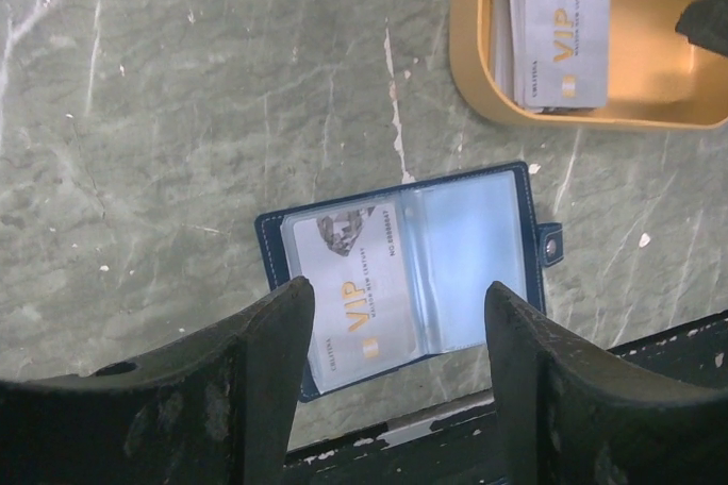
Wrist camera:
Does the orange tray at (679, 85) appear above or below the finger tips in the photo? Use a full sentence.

In the photo, the orange tray at (679, 85) is above the finger tips.

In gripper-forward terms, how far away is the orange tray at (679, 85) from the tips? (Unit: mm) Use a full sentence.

Along the tool axis, the orange tray at (679, 85) sits beyond the tool tip by 193 mm.

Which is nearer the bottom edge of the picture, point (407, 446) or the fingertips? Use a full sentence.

Point (407, 446) is nearer the bottom of the picture than the fingertips.

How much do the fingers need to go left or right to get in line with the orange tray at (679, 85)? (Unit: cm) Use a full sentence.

The lateral offset of the orange tray at (679, 85) from the gripper fingertips is 18.2 cm to the right.

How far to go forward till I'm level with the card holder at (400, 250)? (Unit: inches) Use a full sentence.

The axial distance from the jaws to the card holder at (400, 250) is 2.7 in.

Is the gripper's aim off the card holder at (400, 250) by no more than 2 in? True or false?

False

